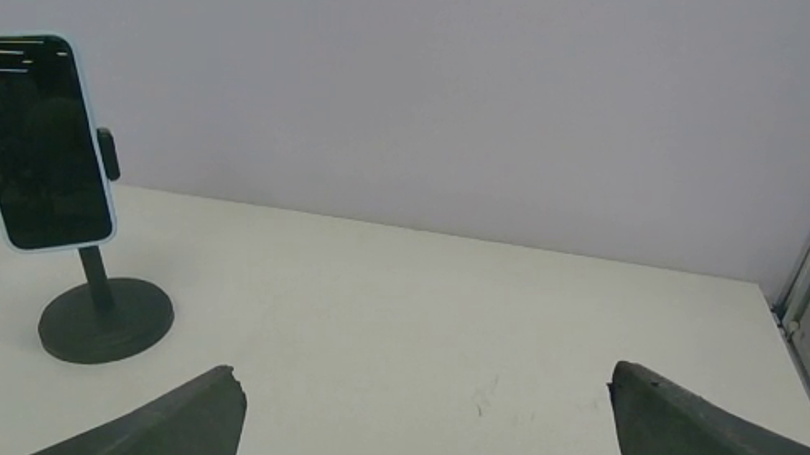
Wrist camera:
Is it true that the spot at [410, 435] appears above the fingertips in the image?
No.

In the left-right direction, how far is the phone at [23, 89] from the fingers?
Around 27.2 cm to the left.

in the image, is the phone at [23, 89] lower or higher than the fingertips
The phone at [23, 89] is higher in the image.

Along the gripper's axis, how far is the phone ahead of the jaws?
29.8 cm or so.

